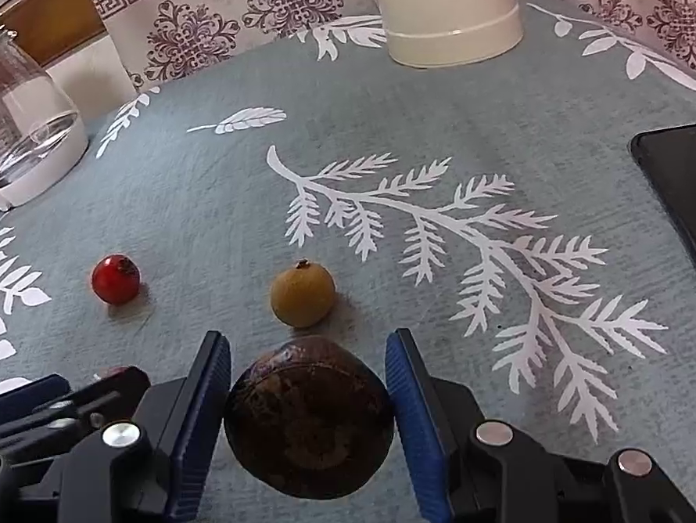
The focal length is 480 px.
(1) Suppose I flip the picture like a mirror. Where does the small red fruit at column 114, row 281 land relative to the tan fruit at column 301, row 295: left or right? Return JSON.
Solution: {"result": "right"}
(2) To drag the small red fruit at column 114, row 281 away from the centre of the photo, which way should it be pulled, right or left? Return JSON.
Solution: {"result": "left"}
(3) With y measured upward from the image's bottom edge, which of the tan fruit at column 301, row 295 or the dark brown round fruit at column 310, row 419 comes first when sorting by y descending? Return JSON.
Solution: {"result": "the tan fruit"}
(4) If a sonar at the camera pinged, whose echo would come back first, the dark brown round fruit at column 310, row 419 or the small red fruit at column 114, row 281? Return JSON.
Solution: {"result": "the dark brown round fruit"}
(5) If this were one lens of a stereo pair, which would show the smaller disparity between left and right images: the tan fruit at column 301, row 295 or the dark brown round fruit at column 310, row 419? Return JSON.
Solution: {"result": "the tan fruit"}
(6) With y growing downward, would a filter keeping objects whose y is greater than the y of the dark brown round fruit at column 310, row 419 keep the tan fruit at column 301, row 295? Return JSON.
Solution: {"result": "no"}
